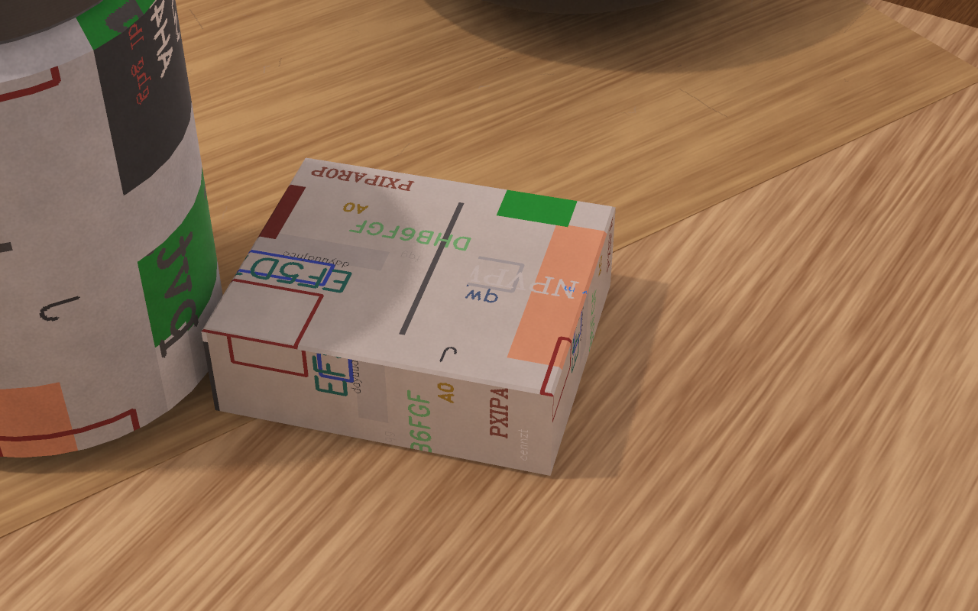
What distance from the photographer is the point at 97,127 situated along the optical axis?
1.055 feet

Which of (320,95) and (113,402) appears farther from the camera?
(320,95)

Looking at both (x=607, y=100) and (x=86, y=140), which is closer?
(x=86, y=140)

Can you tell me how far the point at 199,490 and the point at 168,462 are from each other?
0.52 inches

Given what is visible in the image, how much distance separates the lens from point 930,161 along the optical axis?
470 millimetres

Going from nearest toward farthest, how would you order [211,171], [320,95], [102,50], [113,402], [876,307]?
1. [102,50]
2. [113,402]
3. [876,307]
4. [211,171]
5. [320,95]

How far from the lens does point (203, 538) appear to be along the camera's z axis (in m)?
0.36

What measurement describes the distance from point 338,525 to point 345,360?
0.130 ft

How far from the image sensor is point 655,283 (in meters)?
0.43

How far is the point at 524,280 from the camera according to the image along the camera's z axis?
384 millimetres

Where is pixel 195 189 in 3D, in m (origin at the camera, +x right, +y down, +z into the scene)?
(-0.071, -0.028, 0.366)

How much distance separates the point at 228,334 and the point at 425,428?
5.3 cm

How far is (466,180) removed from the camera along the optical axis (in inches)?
18.23

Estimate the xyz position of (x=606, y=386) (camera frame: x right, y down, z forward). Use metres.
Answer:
(0.031, 0.021, 0.397)

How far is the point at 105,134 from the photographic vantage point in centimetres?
32.4

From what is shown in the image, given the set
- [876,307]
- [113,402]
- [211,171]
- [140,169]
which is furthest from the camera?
[211,171]

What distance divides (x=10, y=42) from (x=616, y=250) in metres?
0.19

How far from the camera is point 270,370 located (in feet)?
1.23

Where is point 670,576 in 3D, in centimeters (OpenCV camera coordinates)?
(4.2, 6.3, 35.1)

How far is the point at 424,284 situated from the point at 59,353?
0.09 meters

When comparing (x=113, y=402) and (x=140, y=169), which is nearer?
(x=140, y=169)

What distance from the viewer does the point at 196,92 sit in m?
0.50

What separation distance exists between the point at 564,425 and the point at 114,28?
0.15m
